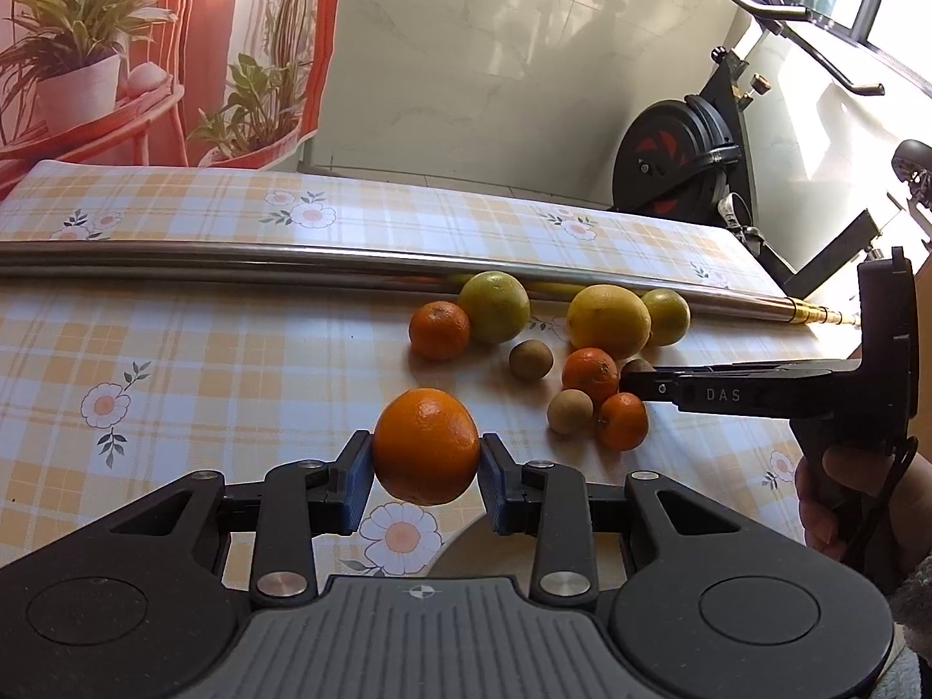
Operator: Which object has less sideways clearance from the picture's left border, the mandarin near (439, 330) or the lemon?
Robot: the mandarin
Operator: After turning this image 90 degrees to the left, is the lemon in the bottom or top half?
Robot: top
